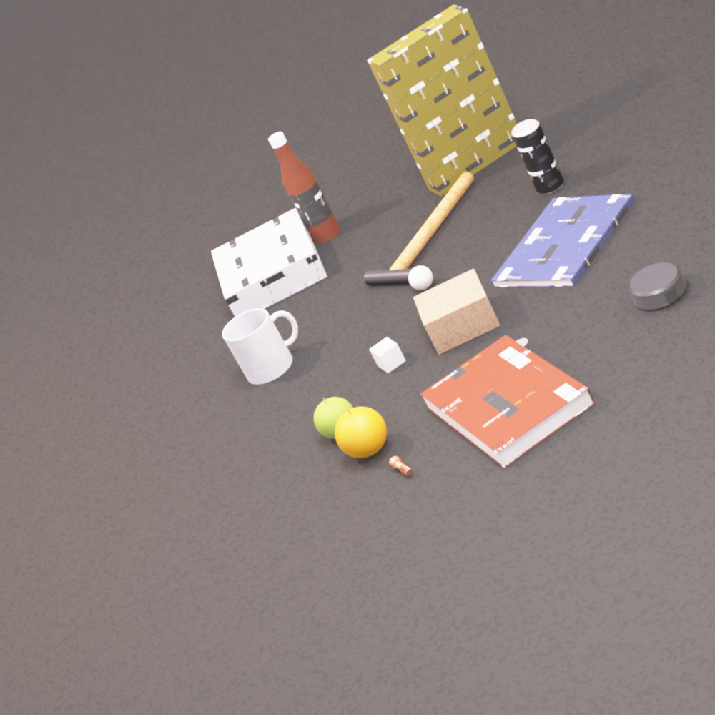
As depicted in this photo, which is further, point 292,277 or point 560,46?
point 560,46

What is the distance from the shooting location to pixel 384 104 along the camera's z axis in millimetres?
3669

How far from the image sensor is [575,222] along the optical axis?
2.87 metres

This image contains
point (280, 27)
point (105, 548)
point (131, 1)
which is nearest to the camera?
point (105, 548)

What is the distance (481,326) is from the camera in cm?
273.4

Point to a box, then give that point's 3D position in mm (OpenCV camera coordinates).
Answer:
(445, 99), at (166, -486, 3132)

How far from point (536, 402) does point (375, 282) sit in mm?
622

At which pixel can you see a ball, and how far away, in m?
[420, 277], 2.913 m

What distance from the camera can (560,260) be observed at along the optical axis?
2.79m

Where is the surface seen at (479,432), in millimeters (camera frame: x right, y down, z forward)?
(181, 111, 2472)

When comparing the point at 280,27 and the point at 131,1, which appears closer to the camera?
the point at 280,27

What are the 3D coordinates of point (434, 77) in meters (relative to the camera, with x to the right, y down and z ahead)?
(0.143, -0.522, 3.107)

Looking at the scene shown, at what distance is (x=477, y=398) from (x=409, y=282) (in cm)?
47.5

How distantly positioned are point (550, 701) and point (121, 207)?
212.0 cm

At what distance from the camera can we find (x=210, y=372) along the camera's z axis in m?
3.03

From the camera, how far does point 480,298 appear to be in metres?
2.71

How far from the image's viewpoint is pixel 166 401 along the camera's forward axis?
301.6 cm

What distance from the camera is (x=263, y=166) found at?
3.68 m

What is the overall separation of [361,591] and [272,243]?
1.04 m
